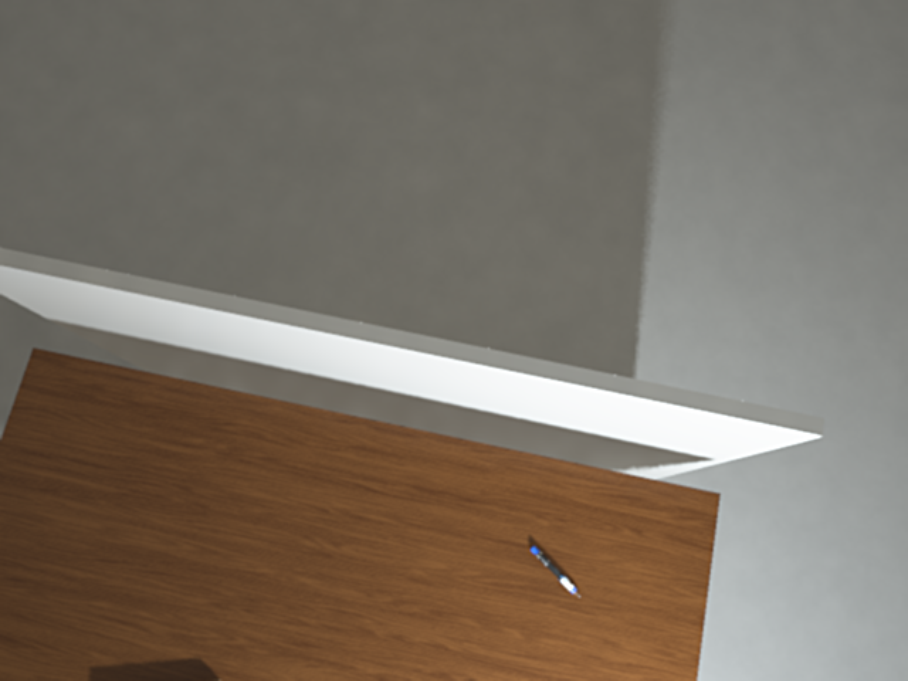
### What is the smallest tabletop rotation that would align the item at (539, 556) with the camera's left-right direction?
Around 46°

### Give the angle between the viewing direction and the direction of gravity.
Around 14°

